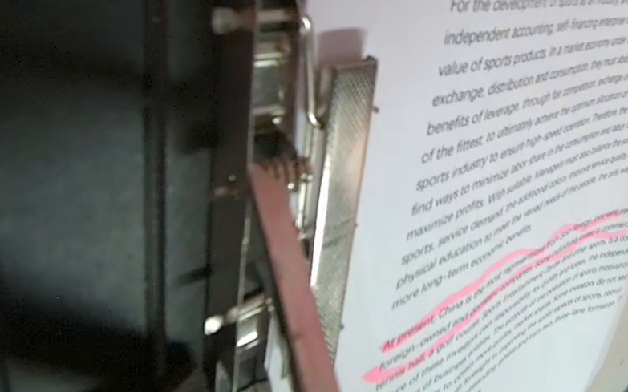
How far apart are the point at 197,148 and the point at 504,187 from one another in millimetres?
88

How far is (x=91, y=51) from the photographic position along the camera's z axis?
2.94 inches

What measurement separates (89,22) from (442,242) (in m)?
0.095

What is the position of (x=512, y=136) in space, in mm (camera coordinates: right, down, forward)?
(52, -14, 134)

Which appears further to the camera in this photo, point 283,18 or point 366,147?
point 366,147

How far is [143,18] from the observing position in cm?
7.6

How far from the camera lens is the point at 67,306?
9.3cm

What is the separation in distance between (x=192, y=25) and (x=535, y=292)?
161 millimetres

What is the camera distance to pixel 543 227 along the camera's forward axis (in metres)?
0.173

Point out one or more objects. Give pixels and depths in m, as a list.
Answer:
- metal clip (344, 153): 0.100 m

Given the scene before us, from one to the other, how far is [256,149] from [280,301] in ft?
0.071

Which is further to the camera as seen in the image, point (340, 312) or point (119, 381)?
point (340, 312)

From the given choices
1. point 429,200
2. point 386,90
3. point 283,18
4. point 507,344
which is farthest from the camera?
point 507,344

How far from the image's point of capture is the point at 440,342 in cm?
16.7

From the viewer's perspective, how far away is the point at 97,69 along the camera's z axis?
0.076m

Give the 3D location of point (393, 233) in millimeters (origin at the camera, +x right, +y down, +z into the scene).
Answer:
(19, 8, 126)

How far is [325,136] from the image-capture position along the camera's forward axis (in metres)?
0.094

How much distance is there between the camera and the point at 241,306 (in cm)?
10.6
